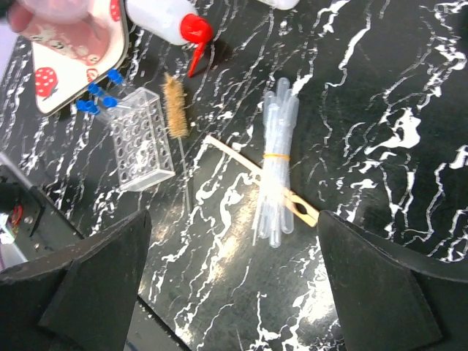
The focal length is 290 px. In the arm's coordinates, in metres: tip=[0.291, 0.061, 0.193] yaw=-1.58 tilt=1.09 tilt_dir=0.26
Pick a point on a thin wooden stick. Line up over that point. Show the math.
Thin wooden stick: pixel (293, 199)
Spot straight below the gripper: (308, 218)
Offset right in the picture ≈ -0.014 m
Offset up in the picture ≈ 0.021 m
Picture right, in the arm's axes = (cos(yaw), sin(yaw)) = (cos(-1.58), sin(-1.58)) = (-0.009, -1.000)
Picture up, in the arm's axes = (-sin(yaw), cos(yaw)) = (1.000, -0.009)
Move = offset right * picture right + offset up * picture up = -0.014 * (-0.009, -1.000) + 0.021 * (1.000, -0.009) = (0.021, 0.014) m
New position = tip + move = (0.291, 0.061) + (0.021, 0.014) = (0.312, 0.075) m
Length of the move = sqrt(0.021^2 + 0.014^2) = 0.025 m
Already lined up (within 0.02 m)? 0.025 >= 0.02, so no
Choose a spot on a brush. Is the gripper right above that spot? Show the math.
Brush: pixel (172, 88)
Spot straight below the gripper: (308, 218)
Offset right in the picture ≈ -0.179 m
Offset up in the picture ≈ 0.182 m
Picture right, in the arm's axes = (cos(yaw), sin(yaw)) = (cos(-1.58), sin(-1.58)) = (-0.009, -1.000)
Picture up, in the arm's axes = (-sin(yaw), cos(yaw)) = (1.000, -0.009)
Move = offset right * picture right + offset up * picture up = -0.179 * (-0.009, -1.000) + 0.182 * (1.000, -0.009) = (0.184, 0.177) m
New position = tip + move = (0.291, 0.061) + (0.184, 0.177) = (0.475, 0.238) m
Length of the move = sqrt(0.184^2 + 0.177^2) = 0.255 m
Lined up (within 0.02 m)? 0.255 >= 0.02, so no
